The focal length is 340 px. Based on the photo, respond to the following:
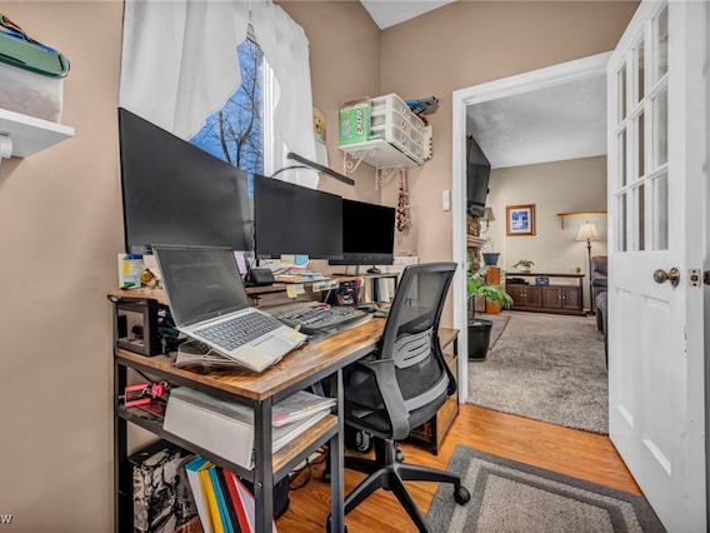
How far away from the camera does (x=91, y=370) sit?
98 cm

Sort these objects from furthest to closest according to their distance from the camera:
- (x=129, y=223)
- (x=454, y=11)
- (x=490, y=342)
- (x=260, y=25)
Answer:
(x=490, y=342)
(x=454, y=11)
(x=260, y=25)
(x=129, y=223)

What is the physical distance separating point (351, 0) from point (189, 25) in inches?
58.0

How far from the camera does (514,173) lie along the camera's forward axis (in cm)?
628

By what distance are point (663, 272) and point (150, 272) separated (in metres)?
1.69

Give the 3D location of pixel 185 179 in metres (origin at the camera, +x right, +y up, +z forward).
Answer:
(-0.51, 0.26, 1.00)

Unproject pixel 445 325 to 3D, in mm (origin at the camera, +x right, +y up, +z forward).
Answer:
(625, -414, 2381)

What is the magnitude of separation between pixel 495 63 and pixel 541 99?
181 cm

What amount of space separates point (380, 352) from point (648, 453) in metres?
1.19

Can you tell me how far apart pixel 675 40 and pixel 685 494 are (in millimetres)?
1459

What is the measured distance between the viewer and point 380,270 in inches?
82.5

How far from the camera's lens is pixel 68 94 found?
0.92m

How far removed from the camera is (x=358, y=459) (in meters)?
1.43

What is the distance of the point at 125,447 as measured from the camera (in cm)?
102

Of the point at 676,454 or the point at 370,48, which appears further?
the point at 370,48

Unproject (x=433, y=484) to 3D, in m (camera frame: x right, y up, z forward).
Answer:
(0.33, -0.93, 1.45)

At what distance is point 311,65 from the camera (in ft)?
6.34

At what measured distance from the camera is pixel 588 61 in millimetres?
1963

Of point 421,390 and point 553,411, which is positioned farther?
point 553,411

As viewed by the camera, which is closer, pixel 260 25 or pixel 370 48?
pixel 260 25

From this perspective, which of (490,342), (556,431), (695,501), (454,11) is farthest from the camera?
(490,342)

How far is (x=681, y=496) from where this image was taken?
112cm

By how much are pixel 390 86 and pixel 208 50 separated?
5.48ft
